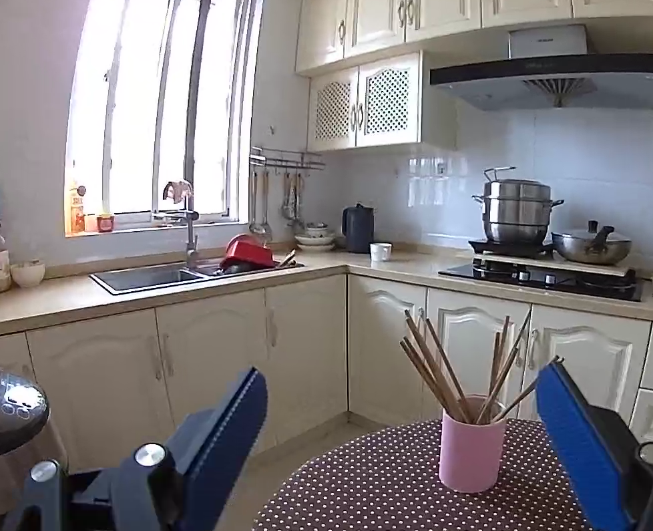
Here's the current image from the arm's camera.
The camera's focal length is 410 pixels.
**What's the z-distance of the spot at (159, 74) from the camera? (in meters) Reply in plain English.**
Measured from the camera, the spot at (159, 74) is 1.663 m away.

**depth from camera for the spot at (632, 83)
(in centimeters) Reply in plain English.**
The z-distance from the camera to the spot at (632, 83) is 99.2 cm.

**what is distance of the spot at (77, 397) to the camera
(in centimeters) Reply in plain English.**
The range from the camera to the spot at (77, 397) is 98.9 cm.

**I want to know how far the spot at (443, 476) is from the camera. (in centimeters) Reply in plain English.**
The estimated depth of the spot at (443, 476) from the camera is 46.6 cm.

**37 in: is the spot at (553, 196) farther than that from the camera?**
yes

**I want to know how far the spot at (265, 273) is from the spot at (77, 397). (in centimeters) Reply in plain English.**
distance from the spot at (265, 273) to the spot at (77, 397) is roughly 80.0 cm

